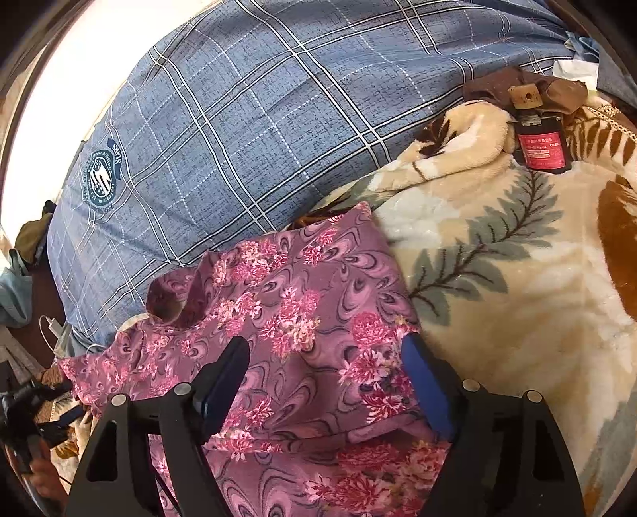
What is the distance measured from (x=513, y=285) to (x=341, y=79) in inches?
9.63

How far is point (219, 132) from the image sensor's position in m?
0.242

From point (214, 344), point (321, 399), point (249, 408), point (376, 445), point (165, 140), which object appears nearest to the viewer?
point (376, 445)

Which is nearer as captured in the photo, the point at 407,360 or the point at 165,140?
the point at 407,360

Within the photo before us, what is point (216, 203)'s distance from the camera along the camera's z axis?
0.271 metres

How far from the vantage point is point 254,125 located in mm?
234

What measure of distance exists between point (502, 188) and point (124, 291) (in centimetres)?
55.2

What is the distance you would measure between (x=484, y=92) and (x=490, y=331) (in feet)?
0.784

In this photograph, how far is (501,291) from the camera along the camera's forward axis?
0.098 metres

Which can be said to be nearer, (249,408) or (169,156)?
(249,408)

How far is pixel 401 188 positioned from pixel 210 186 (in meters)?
0.219

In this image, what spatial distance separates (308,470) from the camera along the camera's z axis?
0.083 m

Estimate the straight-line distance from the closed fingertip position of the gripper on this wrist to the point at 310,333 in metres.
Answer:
0.013

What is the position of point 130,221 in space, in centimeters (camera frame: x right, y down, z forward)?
(-30.3, -7.8, 29.4)

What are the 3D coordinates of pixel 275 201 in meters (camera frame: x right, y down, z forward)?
(-0.051, -0.077, 0.260)

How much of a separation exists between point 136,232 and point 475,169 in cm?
44.7

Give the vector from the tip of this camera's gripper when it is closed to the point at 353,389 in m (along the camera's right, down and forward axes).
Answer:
(0.013, 0.015, -0.033)

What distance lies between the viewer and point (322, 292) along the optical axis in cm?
16.3

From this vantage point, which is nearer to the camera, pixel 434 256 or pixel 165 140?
pixel 434 256

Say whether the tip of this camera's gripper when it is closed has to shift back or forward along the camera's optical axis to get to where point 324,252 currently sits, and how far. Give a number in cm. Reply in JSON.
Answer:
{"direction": "forward", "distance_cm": 6.2}

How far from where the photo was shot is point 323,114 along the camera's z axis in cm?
21.7

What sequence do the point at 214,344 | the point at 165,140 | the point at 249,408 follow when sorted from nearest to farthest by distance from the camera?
the point at 249,408 < the point at 214,344 < the point at 165,140

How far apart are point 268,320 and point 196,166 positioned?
0.219 metres

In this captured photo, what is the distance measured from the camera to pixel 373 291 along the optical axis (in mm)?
135

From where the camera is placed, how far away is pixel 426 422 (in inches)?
2.86

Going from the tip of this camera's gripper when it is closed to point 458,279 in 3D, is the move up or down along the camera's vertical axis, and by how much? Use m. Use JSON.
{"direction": "up", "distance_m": 0.032}

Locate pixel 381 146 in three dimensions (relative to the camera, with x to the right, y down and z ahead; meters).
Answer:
(0.061, -0.125, 0.218)
